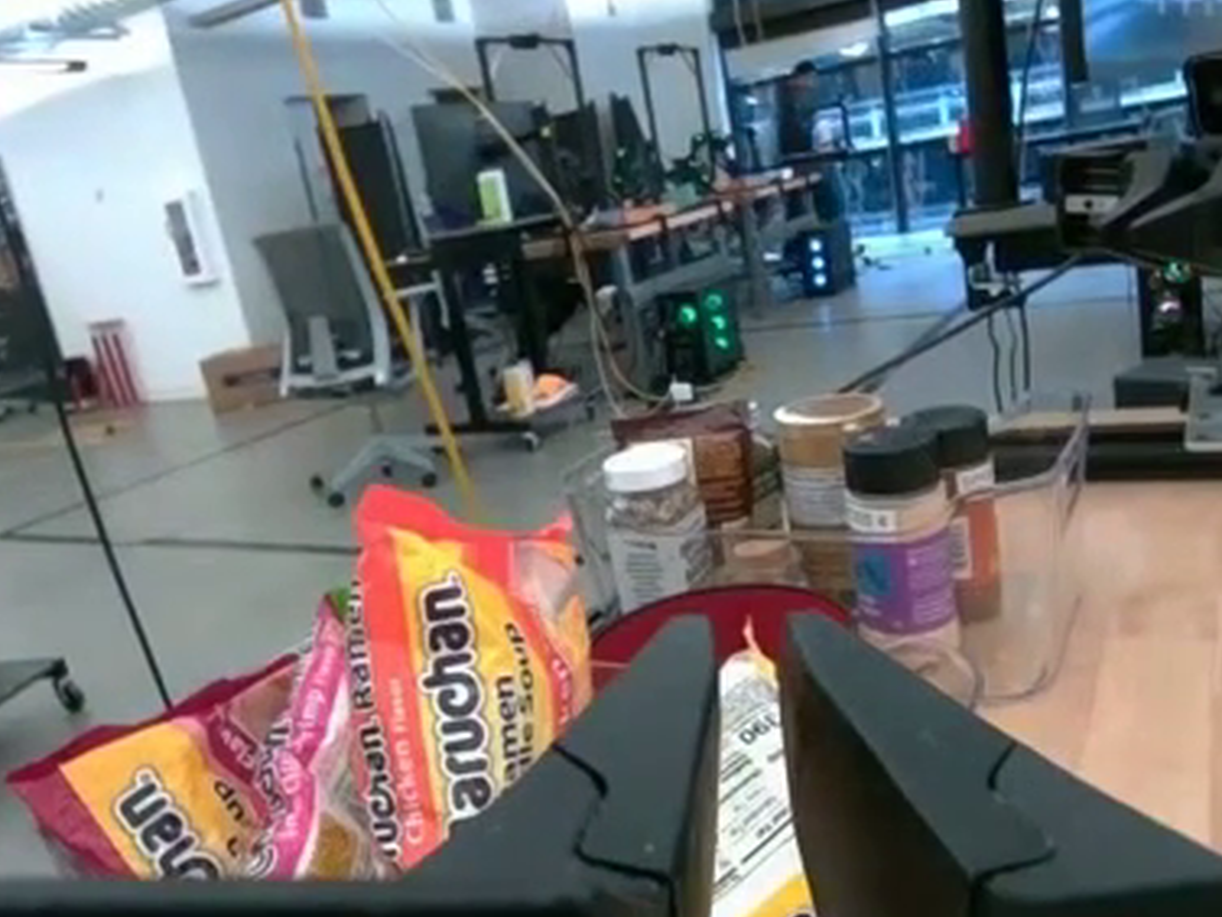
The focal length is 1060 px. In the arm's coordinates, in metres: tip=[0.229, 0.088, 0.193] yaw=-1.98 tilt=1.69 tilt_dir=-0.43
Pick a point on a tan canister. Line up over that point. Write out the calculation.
Tan canister: at (814, 421)
Where the gripper would land: below the image
Error right in the image ~ 0.066 m
Error up in the image ~ 0.438 m
Image right, in the arm's axes = (cos(yaw), sin(yaw)) = (cos(-1.98), sin(-1.98)) = (-0.398, -0.917)
Image up, in the arm's axes = (-sin(yaw), cos(yaw)) = (0.917, -0.398)
Move = error right * image right + error up * image up = 0.066 * (-0.398, -0.917) + 0.438 * (0.917, -0.398) = (0.375, -0.235) m
New position = tip + move = (0.229, 0.088) + (0.375, -0.235) = (0.604, -0.147) m
Distance to move = sqrt(0.375**2 + (-0.235)**2) = 0.443 m
Lined up before the move (within 0.02 m)? 0.443 >= 0.02, so no
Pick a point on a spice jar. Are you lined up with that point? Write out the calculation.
Spice jar: at (960, 424)
Where the gripper would land: below the image
Error right in the image ~ 0.132 m
Error up in the image ~ 0.403 m
Image right, in the arm's axes = (cos(yaw), sin(yaw)) = (cos(-1.98), sin(-1.98)) = (-0.398, -0.917)
Image up, in the arm's axes = (-sin(yaw), cos(yaw)) = (0.917, -0.398)
Move = error right * image right + error up * image up = 0.132 * (-0.398, -0.917) + 0.403 * (0.917, -0.398) = (0.317, -0.281) m
New position = tip + move = (0.229, 0.088) + (0.317, -0.281) = (0.546, -0.193) m
Distance to move = sqrt(0.317**2 + (-0.281)**2) = 0.424 m
Lined up (within 0.02 m)? 0.424 >= 0.02, so no
